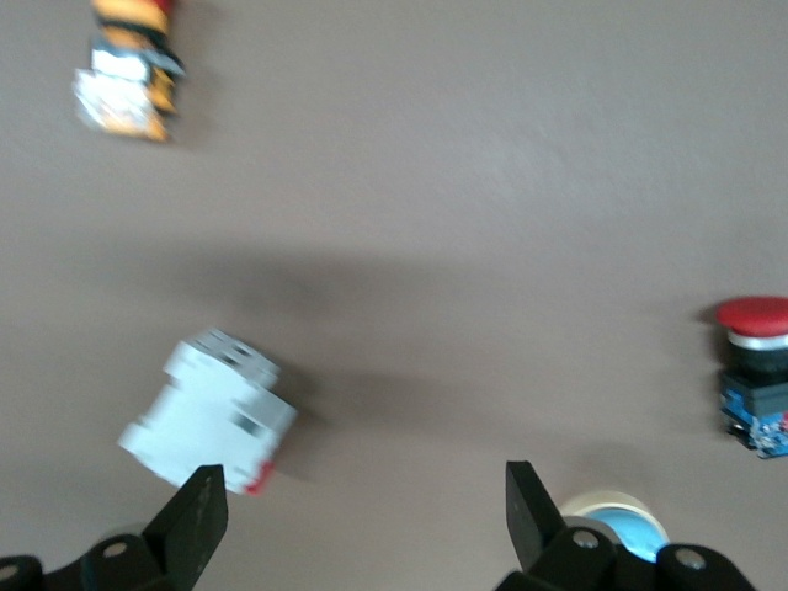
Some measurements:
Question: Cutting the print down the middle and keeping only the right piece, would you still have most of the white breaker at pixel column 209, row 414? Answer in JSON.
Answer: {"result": "no"}

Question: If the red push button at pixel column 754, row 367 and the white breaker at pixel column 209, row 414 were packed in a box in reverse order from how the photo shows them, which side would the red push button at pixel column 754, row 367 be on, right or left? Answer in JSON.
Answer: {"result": "left"}

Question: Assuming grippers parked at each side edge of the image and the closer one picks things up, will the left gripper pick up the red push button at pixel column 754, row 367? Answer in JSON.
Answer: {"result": "no"}

